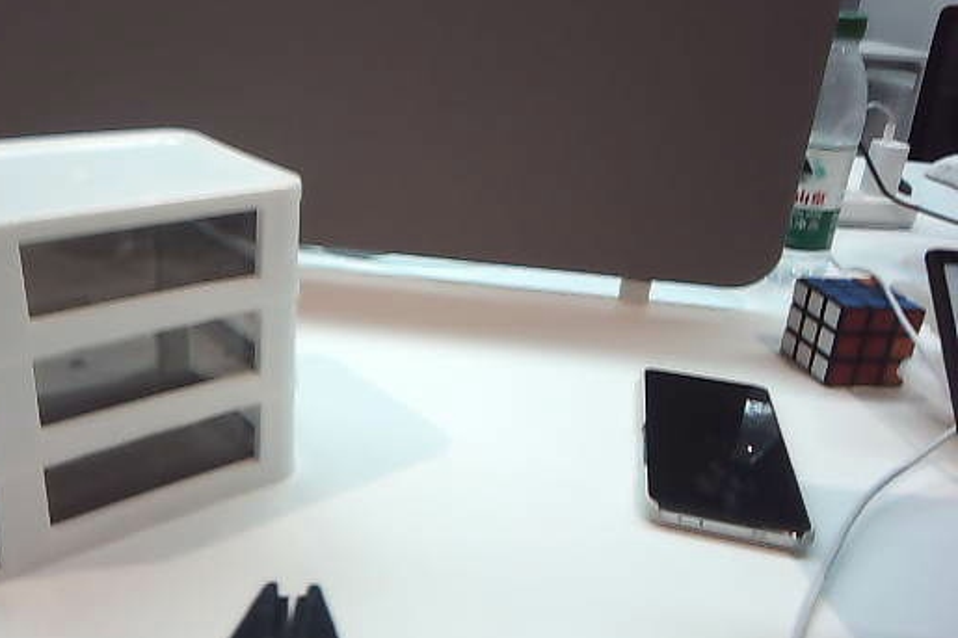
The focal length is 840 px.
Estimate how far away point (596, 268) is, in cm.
66.5
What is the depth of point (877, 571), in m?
0.380
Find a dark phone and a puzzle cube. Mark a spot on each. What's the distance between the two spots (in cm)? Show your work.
Dark phone: pixel (722, 452), depth ≈ 45.4 cm
Puzzle cube: pixel (851, 326), depth ≈ 54.0 cm
Difference in the image plane ≈ 13.3 cm
Depth difference = 54.0 - 45.4 = 8.6 cm
Distance = √(difference in the image plane² + depth difference²) = √(13.3² + 8.6²) = 15.8 cm
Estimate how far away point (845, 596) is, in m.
0.364
